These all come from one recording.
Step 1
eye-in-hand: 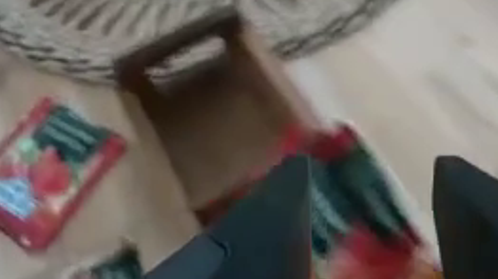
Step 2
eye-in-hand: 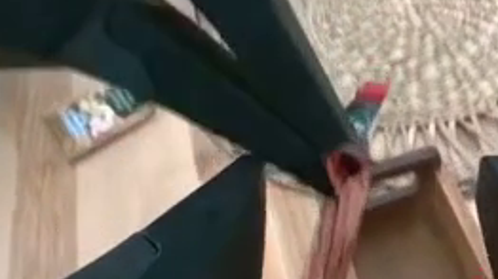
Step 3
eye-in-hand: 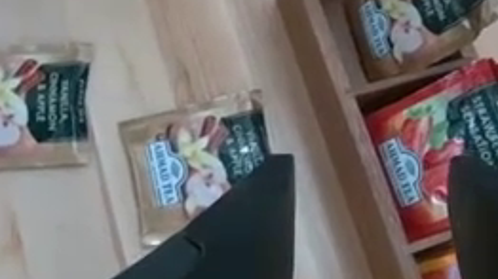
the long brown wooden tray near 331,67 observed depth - 29.8 centimetres.
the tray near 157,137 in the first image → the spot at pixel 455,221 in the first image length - 22.3 centimetres.
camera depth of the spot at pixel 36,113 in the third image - 32.4 centimetres.
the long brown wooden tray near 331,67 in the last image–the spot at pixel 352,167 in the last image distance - 5.1 centimetres.
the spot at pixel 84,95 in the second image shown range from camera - 51.7 centimetres.
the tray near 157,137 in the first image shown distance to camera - 30.2 centimetres.
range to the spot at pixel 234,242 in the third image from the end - 7.5 centimetres.
